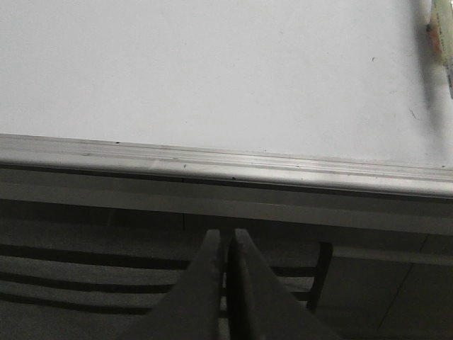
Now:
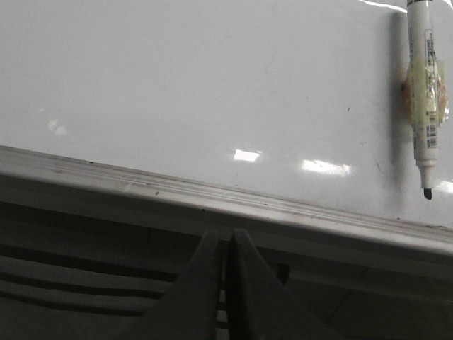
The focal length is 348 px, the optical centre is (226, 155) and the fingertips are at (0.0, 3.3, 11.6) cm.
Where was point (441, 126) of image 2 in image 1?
out of view
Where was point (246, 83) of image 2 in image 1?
[263, 46]
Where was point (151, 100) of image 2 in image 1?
[170, 75]
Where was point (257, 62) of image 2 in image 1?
[271, 23]
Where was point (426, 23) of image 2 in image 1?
out of view
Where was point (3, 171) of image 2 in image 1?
[34, 160]
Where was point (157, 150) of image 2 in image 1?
[181, 123]
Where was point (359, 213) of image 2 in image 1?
[400, 165]
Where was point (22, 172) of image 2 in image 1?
[52, 159]
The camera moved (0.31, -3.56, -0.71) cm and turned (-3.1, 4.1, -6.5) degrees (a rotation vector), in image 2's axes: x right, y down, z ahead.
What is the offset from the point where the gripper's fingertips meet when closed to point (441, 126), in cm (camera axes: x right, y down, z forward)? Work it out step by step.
Same point in image 1: out of view, so can't triangulate
Estimated depth ≈ 25.4 cm
Right of the camera ≈ 15.4 cm
Down from the camera ≈ -2.1 cm
Offset = (right, down, depth) - fingertips = (15.4, -2.1, 25.4) - (0.0, 3.3, 11.6) = (15.4, -5.4, 13.8) cm
Would closing now pinch that exact spot? no
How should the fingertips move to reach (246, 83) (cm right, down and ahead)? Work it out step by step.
Same point in image 1: (263, 46)
Lens distortion: small
With the camera's turn undone = (263, 46) rotated by (3.1, -4.1, 6.5) degrees = (252, 29)
Shift in y = 29 - 83 = -54 px
Pixels from centre = 29 - 155 = -126 px
Depth = (focal length · move down - pixels from centre · move ahead) / shift = (348 · (-3.56) - (-126) · (-0.71)) / (-54) = (-1238.88 - 89.46) / (-54) = -1328.34 / (-54) = 24.6 cm
Right of the camera = (x - centre x) · depth / focal length = (246 - 226) · 24.6 / 348 = 1.4 cm
Down from the camera = (y - centre y) · depth / focal length = (83 - 155) · 24.6 / 348 = -5.1 cm
Offset = (right, down, depth) - fingertips = (1.4, -5.1, 24.6) - (0.0, 3.3, 11.6) = (1.4, -8.4, 13.0) cm
Would closing now pinch that exact spot? no
